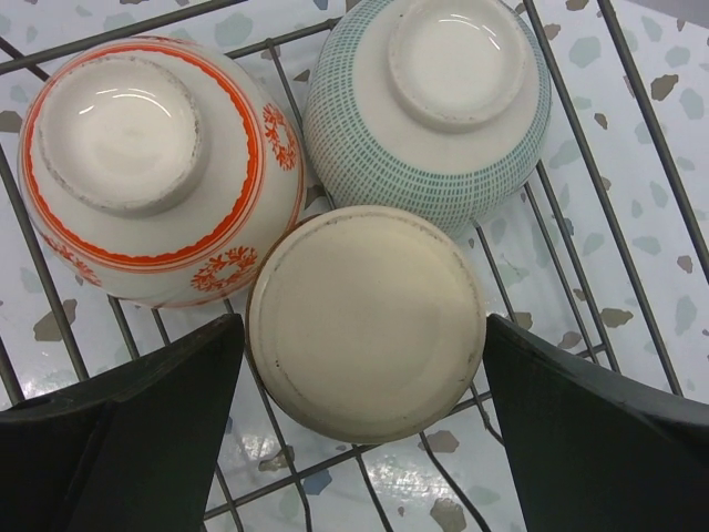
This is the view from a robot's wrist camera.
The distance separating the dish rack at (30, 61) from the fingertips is one hundred sixty-four millimetres.
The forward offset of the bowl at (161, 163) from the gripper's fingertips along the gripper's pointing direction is thirty millimetres.
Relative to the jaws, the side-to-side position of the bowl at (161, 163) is sixty-one millimetres left.
